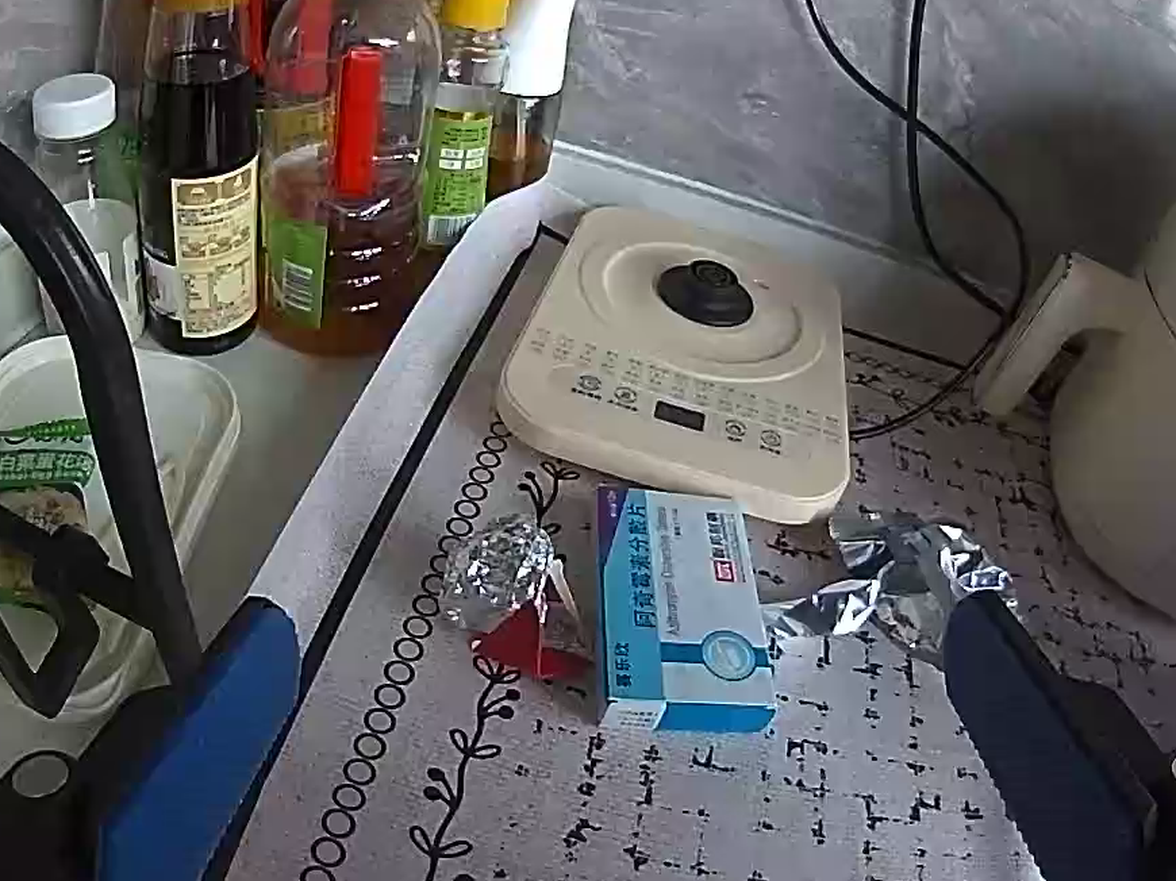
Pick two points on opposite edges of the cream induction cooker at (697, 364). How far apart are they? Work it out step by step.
Actual size ≈ 16.9 cm
Edge pixels: (532, 313), (845, 410)
Size in the image = √((845 − 532)² + (410 − 313)²) = 328 px
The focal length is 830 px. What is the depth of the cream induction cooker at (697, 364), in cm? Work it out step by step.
Distance = focal length × actual size / size in the image = 830 × 16.9 / 328 = 42.8 cm
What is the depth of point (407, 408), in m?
0.38
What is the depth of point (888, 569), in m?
0.35
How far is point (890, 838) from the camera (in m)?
0.27
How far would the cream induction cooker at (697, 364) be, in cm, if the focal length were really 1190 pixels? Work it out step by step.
Distance = focal length × actual size / size in the image = 1190 × 16.9 / 328 = 61.3 cm
